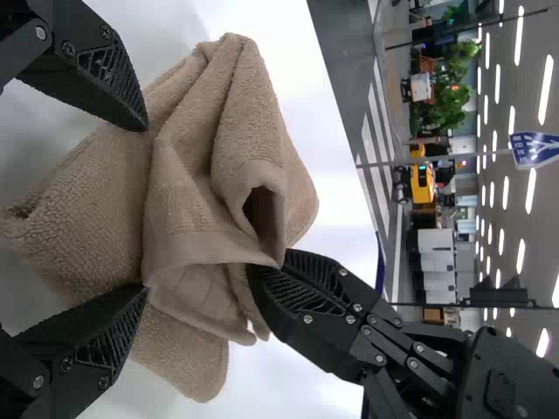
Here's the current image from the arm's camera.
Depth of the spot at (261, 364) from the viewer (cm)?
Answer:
about 35.3 cm
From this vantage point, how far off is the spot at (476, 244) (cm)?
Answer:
about 916.1 cm
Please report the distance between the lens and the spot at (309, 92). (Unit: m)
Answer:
about 0.502 m
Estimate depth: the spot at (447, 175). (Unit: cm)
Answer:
about 804.9 cm
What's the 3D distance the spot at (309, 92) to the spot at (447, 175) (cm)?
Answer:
about 852.8 cm
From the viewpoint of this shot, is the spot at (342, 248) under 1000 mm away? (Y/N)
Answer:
Y
